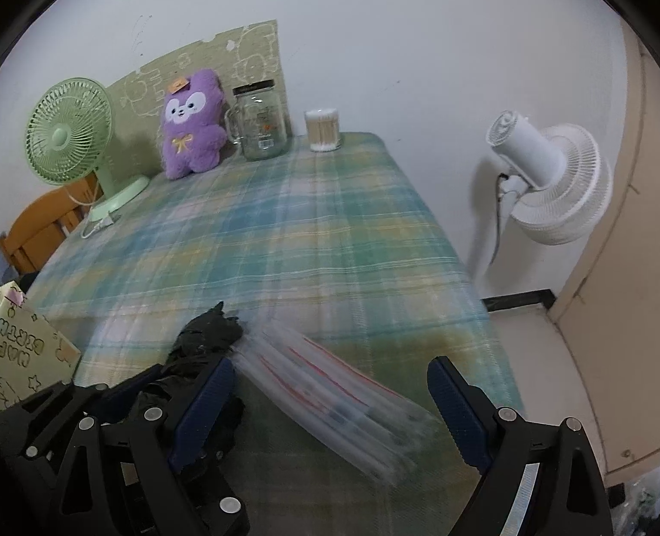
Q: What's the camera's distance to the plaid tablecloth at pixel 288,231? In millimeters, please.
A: 243
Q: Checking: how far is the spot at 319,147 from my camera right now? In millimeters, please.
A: 419
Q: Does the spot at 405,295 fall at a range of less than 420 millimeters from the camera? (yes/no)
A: Yes
